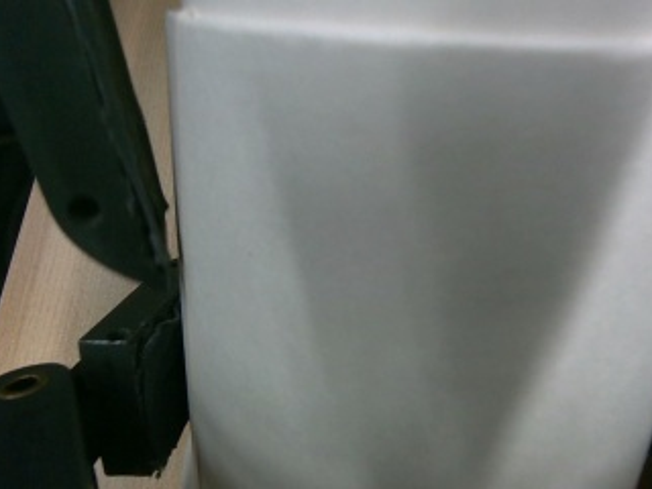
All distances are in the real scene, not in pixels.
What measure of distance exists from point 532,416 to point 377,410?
0.063ft

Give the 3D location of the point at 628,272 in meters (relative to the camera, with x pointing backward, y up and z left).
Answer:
(-0.047, -0.003, -0.034)

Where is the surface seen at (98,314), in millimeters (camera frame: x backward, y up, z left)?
(-154, -24, 76)

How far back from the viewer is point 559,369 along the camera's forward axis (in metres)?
0.050

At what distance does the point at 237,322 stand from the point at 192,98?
2.7 centimetres

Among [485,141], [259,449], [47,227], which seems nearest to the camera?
[485,141]

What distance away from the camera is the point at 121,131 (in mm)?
53

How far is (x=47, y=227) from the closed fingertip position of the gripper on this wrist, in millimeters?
126

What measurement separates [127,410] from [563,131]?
2.72 inches

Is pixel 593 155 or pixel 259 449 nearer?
pixel 593 155

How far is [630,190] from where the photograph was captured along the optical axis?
43 millimetres

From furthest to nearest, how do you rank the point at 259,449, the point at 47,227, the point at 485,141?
the point at 47,227
the point at 259,449
the point at 485,141

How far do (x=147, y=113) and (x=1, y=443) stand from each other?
15.0 centimetres

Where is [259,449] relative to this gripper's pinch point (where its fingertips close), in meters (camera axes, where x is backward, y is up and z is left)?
(0.050, -0.022, 0.026)

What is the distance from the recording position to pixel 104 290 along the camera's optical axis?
0.156 m

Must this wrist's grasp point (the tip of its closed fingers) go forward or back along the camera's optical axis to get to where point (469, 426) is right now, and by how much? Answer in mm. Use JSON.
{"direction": "back", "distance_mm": 59}

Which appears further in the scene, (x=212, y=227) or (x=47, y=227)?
(x=47, y=227)

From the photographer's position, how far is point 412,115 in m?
0.040

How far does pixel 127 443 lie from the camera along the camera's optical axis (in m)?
0.070

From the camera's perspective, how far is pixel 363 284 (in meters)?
0.048

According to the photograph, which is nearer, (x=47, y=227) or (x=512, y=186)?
(x=512, y=186)

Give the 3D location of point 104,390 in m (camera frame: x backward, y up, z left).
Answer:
(-0.067, -0.021, 0.032)

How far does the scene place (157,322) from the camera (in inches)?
2.85

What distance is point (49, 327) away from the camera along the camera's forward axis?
15.2 cm

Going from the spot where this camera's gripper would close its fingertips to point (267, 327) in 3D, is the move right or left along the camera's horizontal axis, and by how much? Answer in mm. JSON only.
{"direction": "left", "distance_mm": 23}

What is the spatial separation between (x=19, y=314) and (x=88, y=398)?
0.109 metres
